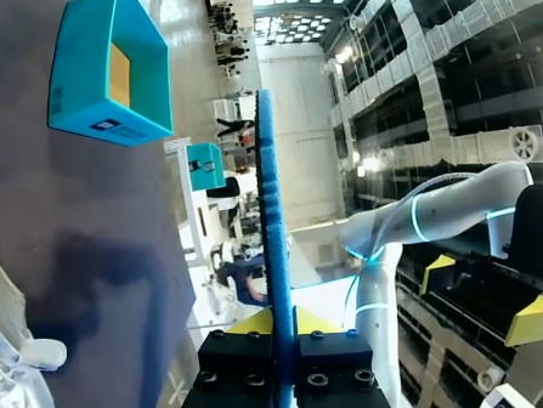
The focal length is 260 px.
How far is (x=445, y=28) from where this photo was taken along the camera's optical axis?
12.686 ft

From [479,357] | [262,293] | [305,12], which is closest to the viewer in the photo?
[262,293]

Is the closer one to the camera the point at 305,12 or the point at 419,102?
the point at 419,102

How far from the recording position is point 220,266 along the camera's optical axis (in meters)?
3.881

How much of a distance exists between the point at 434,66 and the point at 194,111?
5773 mm

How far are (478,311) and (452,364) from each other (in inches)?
73.69

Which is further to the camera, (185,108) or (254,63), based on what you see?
(254,63)

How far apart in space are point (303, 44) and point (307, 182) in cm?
554.9

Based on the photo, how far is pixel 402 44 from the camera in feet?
18.368

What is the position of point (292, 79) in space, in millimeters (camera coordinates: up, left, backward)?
(4552, -699, -8595)

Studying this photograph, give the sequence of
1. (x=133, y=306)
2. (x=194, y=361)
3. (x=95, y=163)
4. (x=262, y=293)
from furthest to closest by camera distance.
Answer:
(x=262, y=293), (x=194, y=361), (x=133, y=306), (x=95, y=163)

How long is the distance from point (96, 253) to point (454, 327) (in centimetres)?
747.7

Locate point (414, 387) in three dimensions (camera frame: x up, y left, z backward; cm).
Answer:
(-605.4, -457.7, -580.6)

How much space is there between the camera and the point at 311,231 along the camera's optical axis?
8138 mm

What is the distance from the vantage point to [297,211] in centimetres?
860.0

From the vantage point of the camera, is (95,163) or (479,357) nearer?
(95,163)

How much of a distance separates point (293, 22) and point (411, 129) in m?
5.933

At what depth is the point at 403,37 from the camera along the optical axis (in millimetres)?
5478

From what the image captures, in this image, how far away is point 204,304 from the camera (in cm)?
311.1

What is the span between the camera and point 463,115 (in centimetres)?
455.5

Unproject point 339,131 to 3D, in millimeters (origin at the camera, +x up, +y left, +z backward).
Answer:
(2623, -2431, -8801)

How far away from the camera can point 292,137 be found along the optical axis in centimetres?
860.5

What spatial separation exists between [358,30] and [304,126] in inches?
163.27
